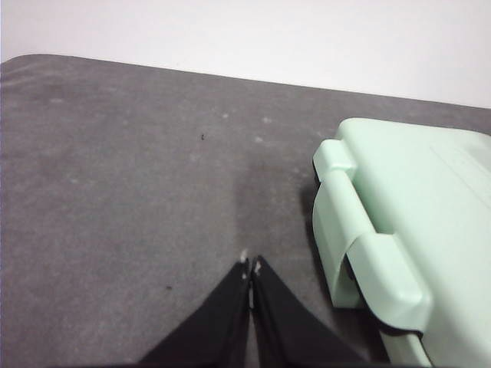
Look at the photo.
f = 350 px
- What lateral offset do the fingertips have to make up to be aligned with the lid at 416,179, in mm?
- right 119 mm
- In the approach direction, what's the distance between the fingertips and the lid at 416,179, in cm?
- 13.3 cm
